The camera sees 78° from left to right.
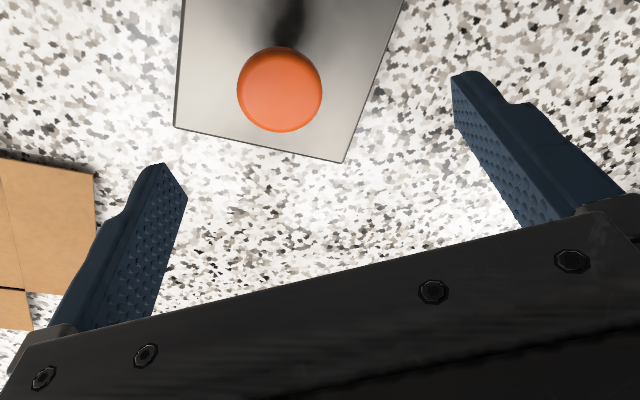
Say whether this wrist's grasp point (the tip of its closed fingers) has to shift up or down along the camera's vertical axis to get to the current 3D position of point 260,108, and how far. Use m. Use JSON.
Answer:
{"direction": "up", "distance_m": 0.025}

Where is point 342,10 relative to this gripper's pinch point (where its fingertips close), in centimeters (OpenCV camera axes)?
(1.8, -8.5, 7.1)

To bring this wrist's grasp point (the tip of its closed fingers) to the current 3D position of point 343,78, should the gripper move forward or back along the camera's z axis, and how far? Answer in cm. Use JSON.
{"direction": "forward", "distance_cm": 9.4}

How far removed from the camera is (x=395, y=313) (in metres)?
0.061

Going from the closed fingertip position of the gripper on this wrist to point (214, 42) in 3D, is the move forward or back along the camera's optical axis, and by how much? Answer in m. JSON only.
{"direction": "forward", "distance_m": 0.076}

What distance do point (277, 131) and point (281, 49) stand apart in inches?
1.66

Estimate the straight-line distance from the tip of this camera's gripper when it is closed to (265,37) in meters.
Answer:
0.109

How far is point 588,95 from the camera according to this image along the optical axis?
27.6 cm

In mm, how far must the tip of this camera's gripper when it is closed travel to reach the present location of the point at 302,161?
140

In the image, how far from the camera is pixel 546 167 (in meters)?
0.092

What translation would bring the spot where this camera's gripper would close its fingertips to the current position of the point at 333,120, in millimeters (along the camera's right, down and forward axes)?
(14, -31, 111)

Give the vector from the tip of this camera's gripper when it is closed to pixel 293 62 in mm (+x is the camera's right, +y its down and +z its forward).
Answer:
(-8, -44, 38)

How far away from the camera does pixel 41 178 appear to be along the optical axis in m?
0.277

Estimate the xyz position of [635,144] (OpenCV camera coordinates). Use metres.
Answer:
(0.242, -0.043, 0.304)

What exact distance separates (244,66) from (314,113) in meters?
0.042

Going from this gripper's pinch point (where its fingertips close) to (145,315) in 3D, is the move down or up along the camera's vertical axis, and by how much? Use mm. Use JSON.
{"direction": "down", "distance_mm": 57}

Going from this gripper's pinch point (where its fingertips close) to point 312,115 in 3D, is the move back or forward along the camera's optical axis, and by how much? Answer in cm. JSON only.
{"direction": "forward", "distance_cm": 5.6}

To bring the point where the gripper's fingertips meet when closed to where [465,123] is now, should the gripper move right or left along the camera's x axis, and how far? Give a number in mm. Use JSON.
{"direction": "right", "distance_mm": 53}

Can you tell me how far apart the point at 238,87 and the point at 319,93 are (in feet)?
0.134

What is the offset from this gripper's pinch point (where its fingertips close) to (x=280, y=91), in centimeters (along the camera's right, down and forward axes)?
(-1.5, -3.2, 4.6)
